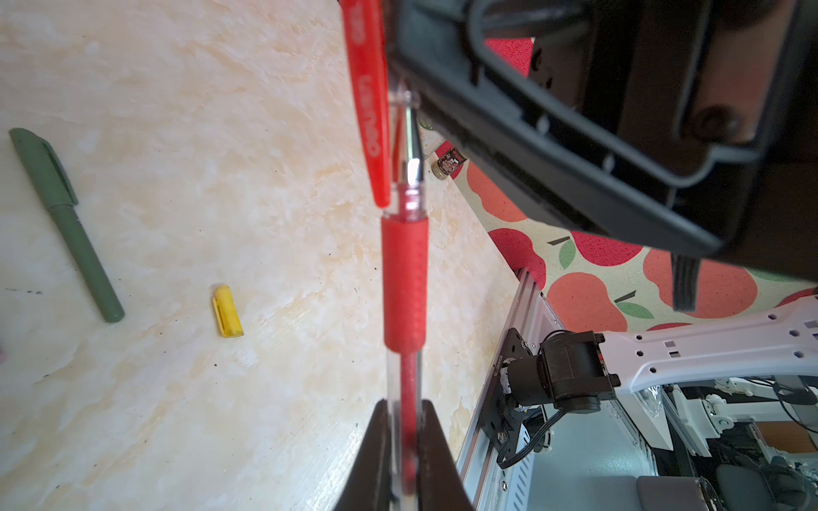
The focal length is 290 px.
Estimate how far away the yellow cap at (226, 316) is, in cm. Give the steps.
True span ~ 4.0 cm
Opposite edges: (218, 287), (233, 336)
Span in the image = sqrt((233 - 218)**2 + (336 - 287)**2) = 51 px
Depth = focal length * true span / span in the image = 290 * 4.0 / 51 = 22.7 cm
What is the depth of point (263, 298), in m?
0.27
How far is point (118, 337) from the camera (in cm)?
19.3
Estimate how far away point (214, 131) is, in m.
0.30
